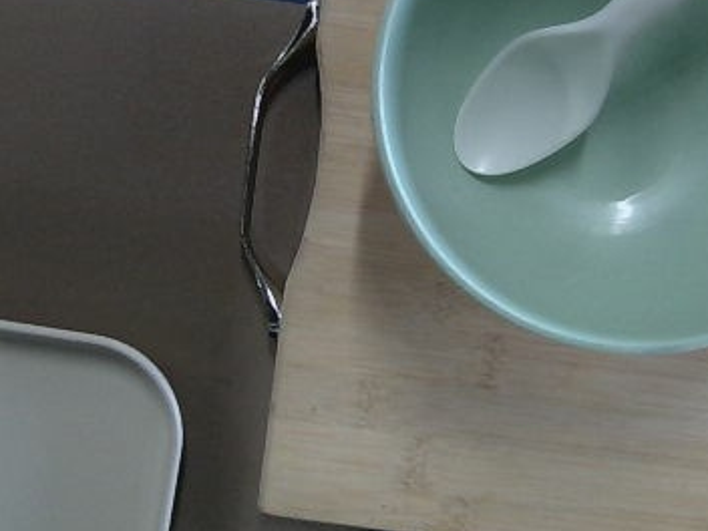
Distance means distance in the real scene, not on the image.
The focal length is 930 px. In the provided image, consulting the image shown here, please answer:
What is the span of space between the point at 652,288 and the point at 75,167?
0.644ft

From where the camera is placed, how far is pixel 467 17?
267 mm

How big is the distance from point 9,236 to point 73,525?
0.105 metres

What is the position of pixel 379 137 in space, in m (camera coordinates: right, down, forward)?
(0.006, -0.033, 0.239)

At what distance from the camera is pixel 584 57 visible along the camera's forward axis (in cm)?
25.9

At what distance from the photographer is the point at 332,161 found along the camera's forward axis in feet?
1.009

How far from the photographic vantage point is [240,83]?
0.322 m

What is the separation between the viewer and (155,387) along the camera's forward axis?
1.077 feet

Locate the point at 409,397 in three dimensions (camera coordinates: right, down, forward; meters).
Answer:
(0.019, 0.044, 0.312)

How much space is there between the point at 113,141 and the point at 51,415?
98 millimetres

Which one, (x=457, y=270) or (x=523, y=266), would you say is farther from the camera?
(x=523, y=266)

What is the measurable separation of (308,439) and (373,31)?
137mm

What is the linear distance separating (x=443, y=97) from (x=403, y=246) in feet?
0.187

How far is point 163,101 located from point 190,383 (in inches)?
3.88

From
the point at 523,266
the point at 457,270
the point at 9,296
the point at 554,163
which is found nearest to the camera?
the point at 457,270

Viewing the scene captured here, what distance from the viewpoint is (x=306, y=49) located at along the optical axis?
0.320 meters

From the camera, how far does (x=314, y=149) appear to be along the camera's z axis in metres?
0.322

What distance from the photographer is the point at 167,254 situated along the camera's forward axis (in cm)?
32.7

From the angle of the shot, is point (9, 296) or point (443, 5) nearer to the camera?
point (443, 5)

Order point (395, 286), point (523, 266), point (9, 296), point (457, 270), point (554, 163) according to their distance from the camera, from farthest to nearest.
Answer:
point (9, 296), point (395, 286), point (554, 163), point (523, 266), point (457, 270)

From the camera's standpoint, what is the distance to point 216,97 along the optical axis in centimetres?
32.2

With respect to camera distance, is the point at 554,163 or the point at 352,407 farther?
the point at 352,407

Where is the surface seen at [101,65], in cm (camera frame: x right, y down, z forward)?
(-8.7, -6.9, 32.3)
